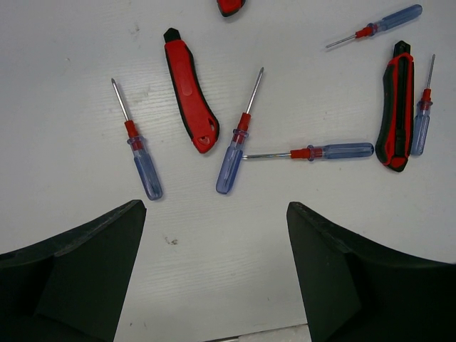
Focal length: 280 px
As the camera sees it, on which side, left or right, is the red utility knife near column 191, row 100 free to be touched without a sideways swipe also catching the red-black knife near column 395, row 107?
left

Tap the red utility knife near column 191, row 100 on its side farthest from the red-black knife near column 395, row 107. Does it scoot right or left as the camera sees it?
right

